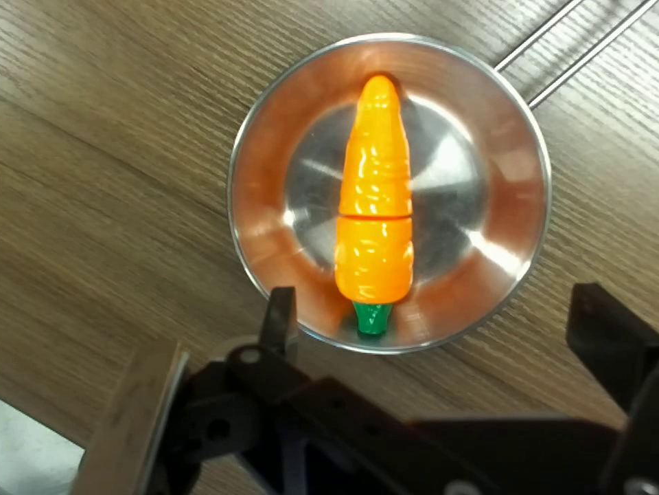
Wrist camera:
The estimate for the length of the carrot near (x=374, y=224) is 11 centimeters.
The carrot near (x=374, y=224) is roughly 3 centimeters across.
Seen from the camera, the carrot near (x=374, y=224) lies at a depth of 20 centimeters.
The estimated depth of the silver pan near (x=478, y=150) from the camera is 22 centimeters.
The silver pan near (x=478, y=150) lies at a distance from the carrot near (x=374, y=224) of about 6 centimeters.
